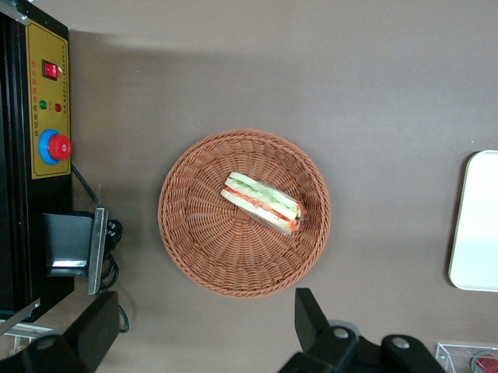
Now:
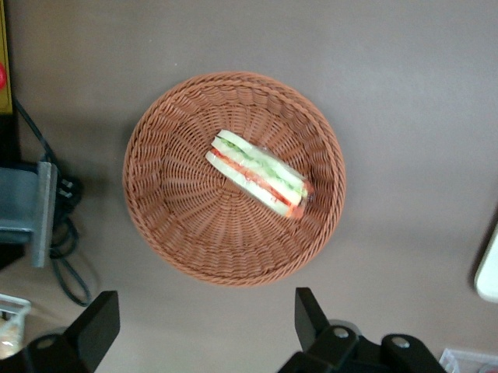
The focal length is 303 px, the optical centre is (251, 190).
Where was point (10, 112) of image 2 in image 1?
[69, 173]
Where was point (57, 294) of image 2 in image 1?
hidden
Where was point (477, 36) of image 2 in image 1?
[409, 90]
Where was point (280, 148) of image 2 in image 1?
[277, 182]
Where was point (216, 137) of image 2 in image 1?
[228, 178]
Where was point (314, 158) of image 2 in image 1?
[304, 187]
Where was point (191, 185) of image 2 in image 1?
[210, 217]
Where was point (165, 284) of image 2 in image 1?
[192, 305]
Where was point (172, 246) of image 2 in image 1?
[198, 268]
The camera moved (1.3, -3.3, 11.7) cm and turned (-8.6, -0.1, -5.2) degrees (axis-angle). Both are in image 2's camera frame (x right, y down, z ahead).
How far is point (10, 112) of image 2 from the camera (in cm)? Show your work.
In image 1: (69, 173)
Lens distortion: small
With the camera's turn undone = (69, 173) rotated by (8.6, 0.1, 5.2) degrees = (70, 110)
Parallax in x = 70 - 10 = 60 px
Pixels from centre = 70 - 251 = -181 px
Depth = (focal length * move right - pixels from centre * move ahead) / parallax = (303 * 1.3 - (-181) * 11.7) / 60 = (393.9 - (-2117.7)) / 60 = 2511.6 / 60 = 41.9 cm
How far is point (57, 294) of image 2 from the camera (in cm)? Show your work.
In image 1: hidden, so can't triangulate
Depth by eye ≈ 52.5 cm
